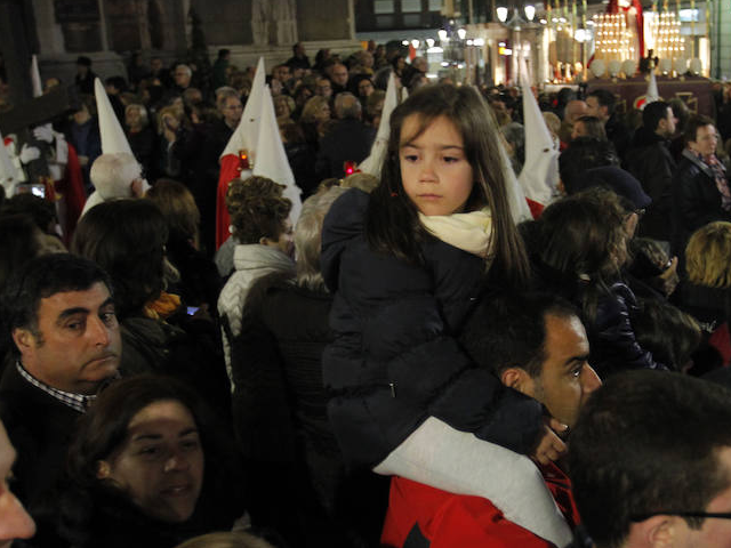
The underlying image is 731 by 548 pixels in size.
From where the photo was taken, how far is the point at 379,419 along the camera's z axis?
2283mm

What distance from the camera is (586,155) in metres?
7.16

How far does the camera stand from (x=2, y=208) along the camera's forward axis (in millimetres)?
5197

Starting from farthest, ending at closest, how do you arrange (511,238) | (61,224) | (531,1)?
(531,1)
(61,224)
(511,238)

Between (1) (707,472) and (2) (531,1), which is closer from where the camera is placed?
(1) (707,472)

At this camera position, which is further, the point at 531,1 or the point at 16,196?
the point at 531,1

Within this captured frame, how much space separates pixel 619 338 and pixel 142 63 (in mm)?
17919

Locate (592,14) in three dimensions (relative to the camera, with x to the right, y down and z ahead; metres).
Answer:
(8.39, -9.62, 34.46)

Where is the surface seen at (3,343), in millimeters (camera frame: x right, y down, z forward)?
(-1392, 266, 3698)

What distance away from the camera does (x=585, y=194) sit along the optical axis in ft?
12.3

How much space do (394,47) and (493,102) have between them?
1657 cm

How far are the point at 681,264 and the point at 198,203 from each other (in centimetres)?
431

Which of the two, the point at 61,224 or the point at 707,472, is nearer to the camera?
the point at 707,472

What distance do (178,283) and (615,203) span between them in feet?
8.07

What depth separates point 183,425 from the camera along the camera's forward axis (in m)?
2.56

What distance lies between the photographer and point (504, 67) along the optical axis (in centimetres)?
4446

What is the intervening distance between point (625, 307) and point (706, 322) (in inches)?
43.2

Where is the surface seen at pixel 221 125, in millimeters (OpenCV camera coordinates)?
(-1382, -1428, 9084)

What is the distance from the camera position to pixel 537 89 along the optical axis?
21388 mm

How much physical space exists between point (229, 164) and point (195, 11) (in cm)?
1784

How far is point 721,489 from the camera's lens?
5.48 ft

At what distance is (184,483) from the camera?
8.27ft

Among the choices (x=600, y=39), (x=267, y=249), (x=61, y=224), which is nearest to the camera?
(x=267, y=249)
